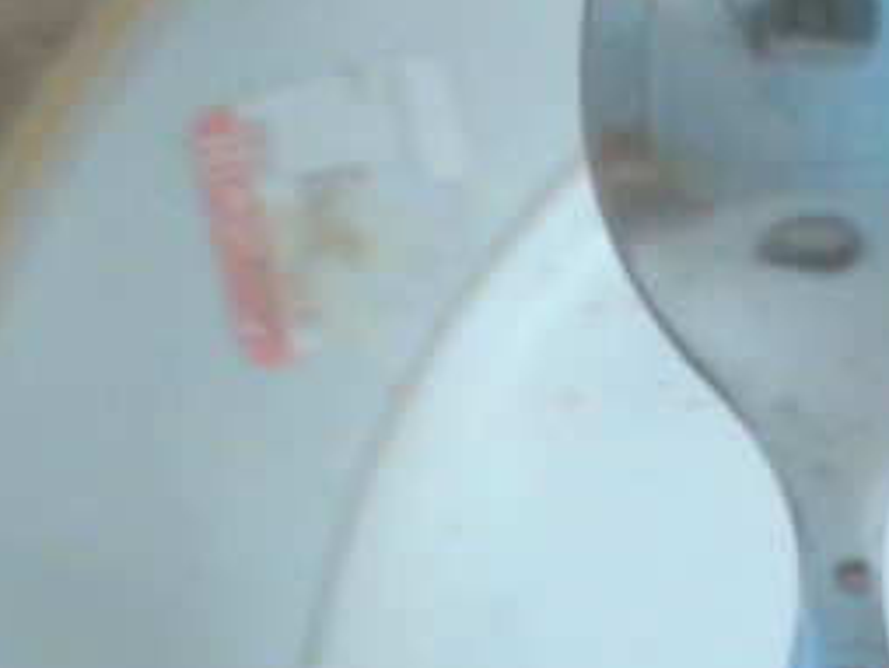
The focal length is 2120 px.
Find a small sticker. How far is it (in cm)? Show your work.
Position in the image: (334, 176)
Edges: (311, 83), (375, 337)
Apparent size = √((375 − 311)² + (337 − 83)²) = 262 px
Actual size ≈ 2.7 cm
Depth = focal length × actual size ÷ apparent size = 2120 × 2.7 ÷ 262 = 21.8 cm
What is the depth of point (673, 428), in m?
0.224
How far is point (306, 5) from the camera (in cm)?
22.1
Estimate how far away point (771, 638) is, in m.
0.223
